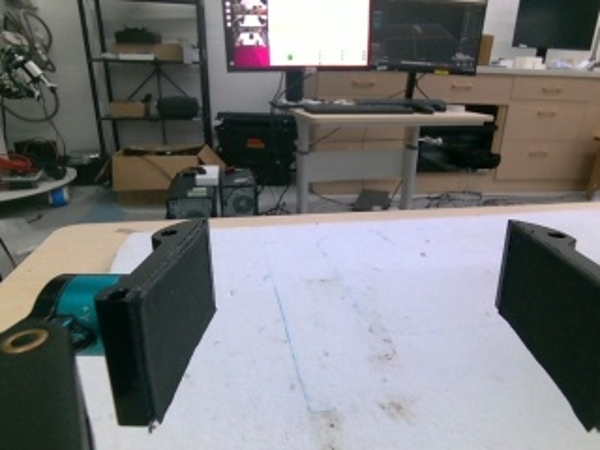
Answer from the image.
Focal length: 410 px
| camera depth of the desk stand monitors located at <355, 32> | 5.5 feet |
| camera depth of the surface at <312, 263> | 1.2 feet |
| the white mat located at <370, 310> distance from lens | 0.9 feet |
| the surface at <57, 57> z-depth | 9.2 feet |
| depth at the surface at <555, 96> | 8.7 feet |
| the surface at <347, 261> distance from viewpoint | 1.2 feet |
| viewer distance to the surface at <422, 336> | 0.8 feet |
